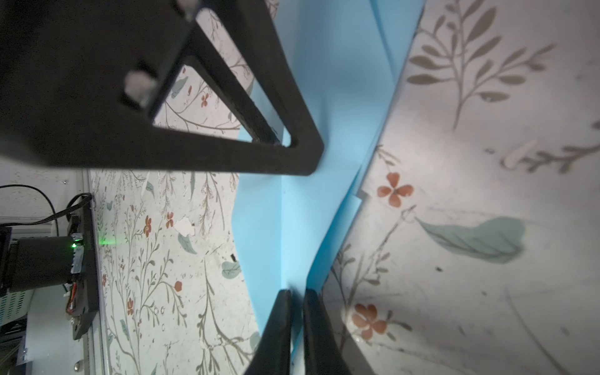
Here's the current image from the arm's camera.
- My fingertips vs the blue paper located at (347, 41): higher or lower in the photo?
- lower
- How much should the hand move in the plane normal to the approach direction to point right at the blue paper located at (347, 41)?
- 2.6 cm to the right, 9.9 cm up
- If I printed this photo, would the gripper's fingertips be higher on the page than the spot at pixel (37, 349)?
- yes
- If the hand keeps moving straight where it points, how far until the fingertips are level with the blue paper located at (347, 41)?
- 6.0 cm
